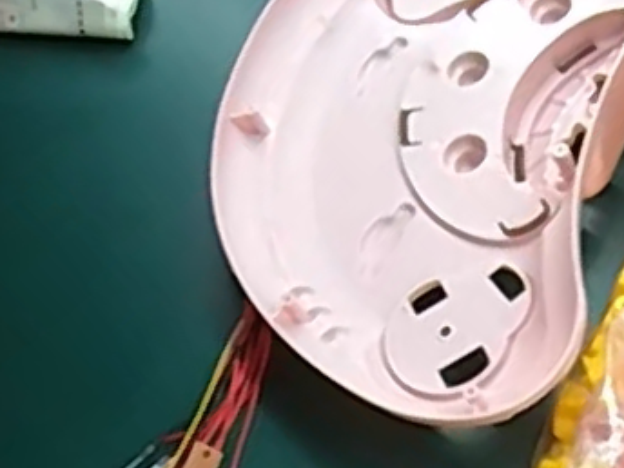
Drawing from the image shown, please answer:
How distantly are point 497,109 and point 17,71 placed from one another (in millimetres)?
264

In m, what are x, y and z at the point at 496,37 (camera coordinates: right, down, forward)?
(0.090, -0.097, 0.502)

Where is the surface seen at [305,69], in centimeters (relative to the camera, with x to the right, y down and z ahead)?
(-0.3, -8.4, 53.5)

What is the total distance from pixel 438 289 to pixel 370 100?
129 mm

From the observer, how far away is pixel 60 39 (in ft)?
1.88

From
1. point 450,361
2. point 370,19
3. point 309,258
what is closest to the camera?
point 450,361

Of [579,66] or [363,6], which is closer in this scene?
[579,66]

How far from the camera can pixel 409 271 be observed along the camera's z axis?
0.46 meters

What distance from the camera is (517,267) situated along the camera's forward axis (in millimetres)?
432

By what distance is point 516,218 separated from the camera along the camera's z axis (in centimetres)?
44.3

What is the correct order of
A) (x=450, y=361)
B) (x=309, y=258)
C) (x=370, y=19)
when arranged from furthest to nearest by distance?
(x=370, y=19), (x=309, y=258), (x=450, y=361)

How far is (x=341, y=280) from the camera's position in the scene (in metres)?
0.47

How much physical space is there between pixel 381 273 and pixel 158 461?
0.405 ft

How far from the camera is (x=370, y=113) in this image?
1.725 feet

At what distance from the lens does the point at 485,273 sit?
436 mm

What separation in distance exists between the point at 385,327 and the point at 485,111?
0.379 ft

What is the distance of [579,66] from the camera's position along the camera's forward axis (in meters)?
0.50

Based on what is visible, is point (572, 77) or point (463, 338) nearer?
point (463, 338)

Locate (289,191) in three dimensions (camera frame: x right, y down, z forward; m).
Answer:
(-0.011, -0.021, 0.503)

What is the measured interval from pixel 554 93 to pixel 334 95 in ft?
0.37

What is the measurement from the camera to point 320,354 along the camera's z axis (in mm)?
429

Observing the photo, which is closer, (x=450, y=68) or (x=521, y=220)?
(x=521, y=220)

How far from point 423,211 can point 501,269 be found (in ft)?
0.17
